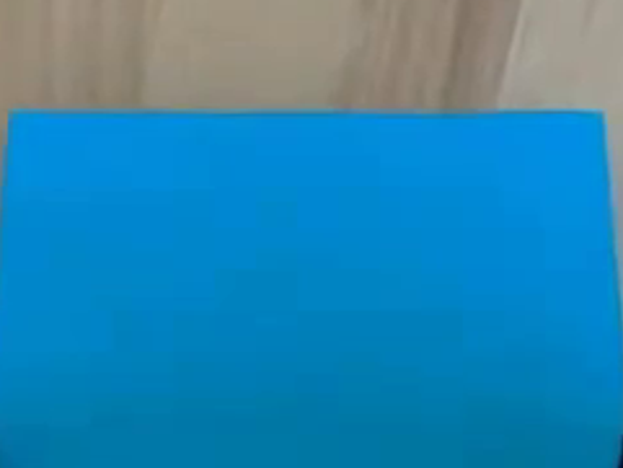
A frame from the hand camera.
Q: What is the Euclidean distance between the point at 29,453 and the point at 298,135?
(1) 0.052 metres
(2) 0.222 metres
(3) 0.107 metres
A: 1
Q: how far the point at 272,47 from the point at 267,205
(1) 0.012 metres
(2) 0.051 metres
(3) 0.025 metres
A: 3
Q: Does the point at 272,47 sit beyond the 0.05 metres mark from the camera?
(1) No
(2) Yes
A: 2
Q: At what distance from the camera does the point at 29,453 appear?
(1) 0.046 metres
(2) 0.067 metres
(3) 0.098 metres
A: 3
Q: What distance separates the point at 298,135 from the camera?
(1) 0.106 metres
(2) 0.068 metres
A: 1
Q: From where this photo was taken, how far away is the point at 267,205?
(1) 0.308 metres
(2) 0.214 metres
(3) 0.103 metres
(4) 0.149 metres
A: 3
